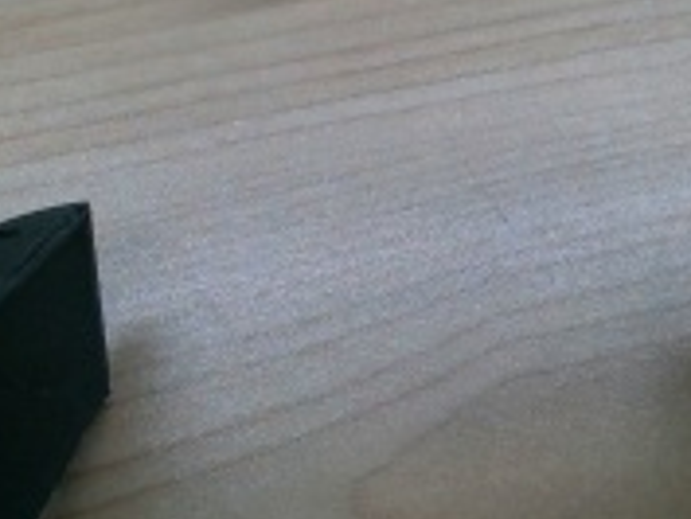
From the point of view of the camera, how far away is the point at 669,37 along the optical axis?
0.420 feet

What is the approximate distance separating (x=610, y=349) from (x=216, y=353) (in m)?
0.049

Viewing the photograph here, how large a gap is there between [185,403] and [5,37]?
0.065 m

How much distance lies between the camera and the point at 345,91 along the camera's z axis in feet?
0.404

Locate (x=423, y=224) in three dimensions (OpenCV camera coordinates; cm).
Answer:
(1.1, -0.5, 11.4)

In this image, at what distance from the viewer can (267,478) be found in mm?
100

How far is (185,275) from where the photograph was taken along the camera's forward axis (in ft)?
0.364

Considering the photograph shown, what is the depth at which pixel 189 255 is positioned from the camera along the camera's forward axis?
0.112 m

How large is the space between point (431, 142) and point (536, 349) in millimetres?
33

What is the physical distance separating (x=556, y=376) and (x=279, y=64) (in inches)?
2.35

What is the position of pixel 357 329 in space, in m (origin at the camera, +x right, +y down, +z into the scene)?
(0.001, 0.009, 0.108)

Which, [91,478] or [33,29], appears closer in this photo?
[91,478]

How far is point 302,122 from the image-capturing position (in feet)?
0.396

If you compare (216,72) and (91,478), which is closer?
(91,478)

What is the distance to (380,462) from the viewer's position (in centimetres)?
10.1

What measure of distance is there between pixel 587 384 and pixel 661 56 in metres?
0.054

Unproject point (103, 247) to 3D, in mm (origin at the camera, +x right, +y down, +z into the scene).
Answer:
(-32, -2, 112)

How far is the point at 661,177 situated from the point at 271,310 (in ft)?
0.188

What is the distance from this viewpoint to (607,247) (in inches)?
4.45

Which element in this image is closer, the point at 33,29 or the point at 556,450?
the point at 556,450

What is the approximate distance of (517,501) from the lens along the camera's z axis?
0.326 feet
